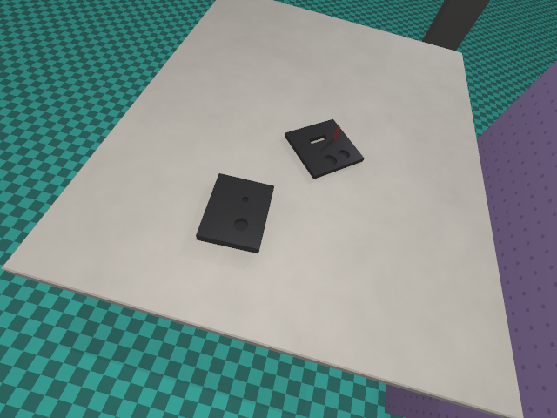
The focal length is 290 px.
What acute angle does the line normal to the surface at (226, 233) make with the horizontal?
90 deg

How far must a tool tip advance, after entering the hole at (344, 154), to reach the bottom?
0.004m

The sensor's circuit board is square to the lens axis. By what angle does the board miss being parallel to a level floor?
31 deg

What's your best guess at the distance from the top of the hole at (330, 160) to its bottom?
0.004m

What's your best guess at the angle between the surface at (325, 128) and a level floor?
0 deg

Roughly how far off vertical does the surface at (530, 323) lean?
0 deg

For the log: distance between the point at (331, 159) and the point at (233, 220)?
0.202m

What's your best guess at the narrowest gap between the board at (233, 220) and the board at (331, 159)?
0.071m

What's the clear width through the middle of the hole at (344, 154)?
0.021m

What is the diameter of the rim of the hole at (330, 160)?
0.023m

